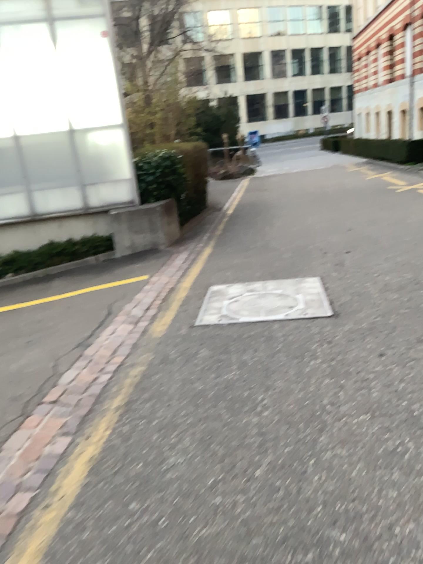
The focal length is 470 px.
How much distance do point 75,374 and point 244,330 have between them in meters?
1.27

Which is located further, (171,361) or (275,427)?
(171,361)

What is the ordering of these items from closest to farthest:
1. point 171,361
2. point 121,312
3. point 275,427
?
point 275,427 < point 171,361 < point 121,312

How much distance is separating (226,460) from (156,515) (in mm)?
418

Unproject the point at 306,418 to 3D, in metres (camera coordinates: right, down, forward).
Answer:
(0.49, 0.73, 2.40)

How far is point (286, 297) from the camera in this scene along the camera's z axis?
4.17 meters

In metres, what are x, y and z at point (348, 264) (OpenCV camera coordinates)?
(1.42, -0.12, 4.87)

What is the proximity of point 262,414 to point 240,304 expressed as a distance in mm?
1717

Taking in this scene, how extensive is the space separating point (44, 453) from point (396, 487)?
1.65 metres

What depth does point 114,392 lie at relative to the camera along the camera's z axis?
9.61 ft

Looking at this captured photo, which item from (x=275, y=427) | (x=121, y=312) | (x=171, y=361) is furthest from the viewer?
(x=121, y=312)

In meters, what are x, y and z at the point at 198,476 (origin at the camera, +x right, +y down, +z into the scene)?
(-0.05, 0.89, 2.09)

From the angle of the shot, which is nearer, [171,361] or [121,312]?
[171,361]

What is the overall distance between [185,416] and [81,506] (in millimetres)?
741

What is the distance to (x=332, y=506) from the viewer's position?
5.94 feet

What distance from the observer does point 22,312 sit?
4832mm

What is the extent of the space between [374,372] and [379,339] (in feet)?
1.53

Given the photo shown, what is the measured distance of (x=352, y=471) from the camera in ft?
6.51

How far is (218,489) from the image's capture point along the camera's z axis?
199 cm

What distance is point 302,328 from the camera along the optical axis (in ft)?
11.6

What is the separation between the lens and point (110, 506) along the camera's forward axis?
6.47ft

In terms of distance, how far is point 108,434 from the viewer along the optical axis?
2492 mm
